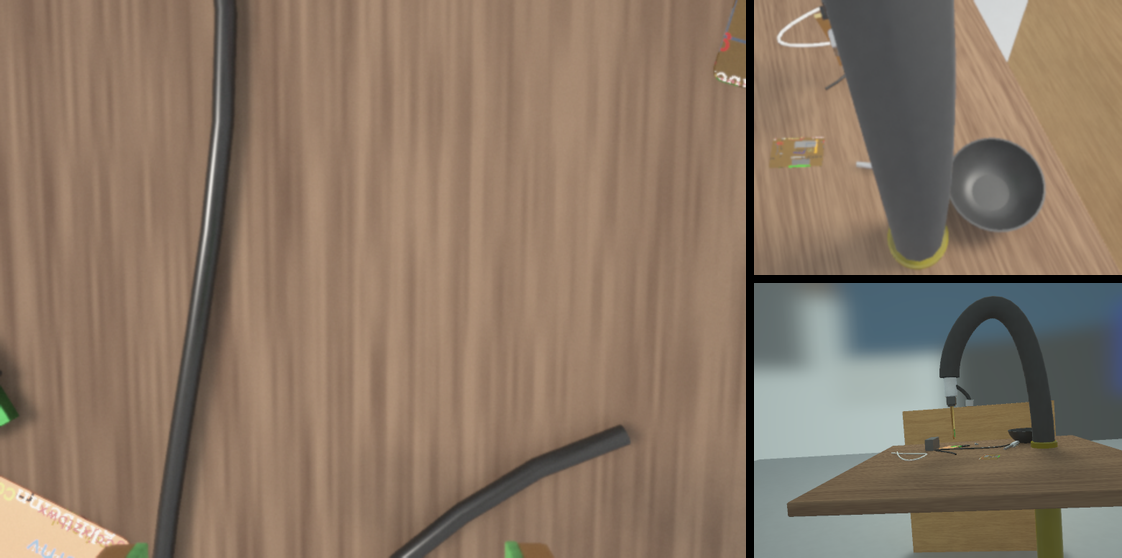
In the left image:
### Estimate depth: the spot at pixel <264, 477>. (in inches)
6.4 in

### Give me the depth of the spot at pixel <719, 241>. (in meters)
0.158 m

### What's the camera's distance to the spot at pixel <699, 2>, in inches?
6.0 in

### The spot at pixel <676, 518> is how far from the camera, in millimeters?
165 mm

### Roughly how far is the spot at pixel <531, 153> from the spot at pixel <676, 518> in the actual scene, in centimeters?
11.0 cm

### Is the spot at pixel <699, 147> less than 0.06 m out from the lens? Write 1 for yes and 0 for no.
0

